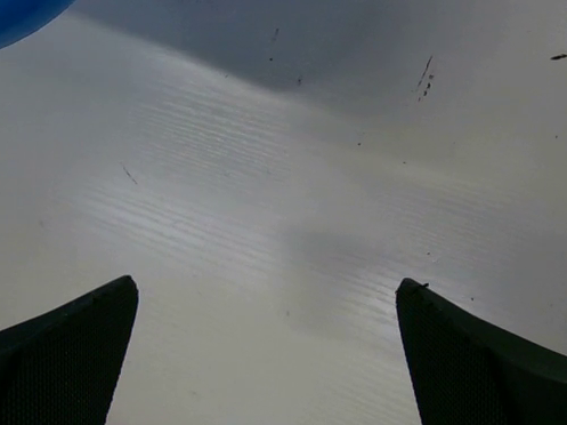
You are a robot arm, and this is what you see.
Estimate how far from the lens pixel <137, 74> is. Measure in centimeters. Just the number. 23.0
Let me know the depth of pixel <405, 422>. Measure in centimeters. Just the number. 24.8
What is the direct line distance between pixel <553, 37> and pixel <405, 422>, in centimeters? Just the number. 20.5
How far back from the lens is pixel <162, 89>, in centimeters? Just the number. 22.9
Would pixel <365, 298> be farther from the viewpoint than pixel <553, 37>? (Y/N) Y
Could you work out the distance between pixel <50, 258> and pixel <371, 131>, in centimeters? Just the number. 20.7
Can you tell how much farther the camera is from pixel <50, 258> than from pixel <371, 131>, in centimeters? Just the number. 6.4
